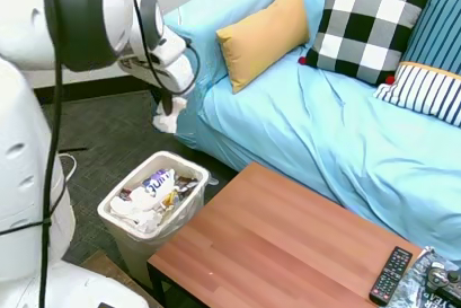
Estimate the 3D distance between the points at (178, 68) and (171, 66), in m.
0.014
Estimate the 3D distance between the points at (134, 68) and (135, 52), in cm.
20.6
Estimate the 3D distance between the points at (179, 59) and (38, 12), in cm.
52.8
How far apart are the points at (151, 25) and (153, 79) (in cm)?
21.3
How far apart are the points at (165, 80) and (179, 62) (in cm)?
6.6
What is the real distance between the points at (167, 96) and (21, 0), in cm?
63.5
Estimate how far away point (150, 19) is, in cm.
71.0
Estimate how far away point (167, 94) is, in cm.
95.3
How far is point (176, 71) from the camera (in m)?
0.837
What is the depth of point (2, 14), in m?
0.332
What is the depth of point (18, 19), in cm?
33.4
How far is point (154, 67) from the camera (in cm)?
88.9
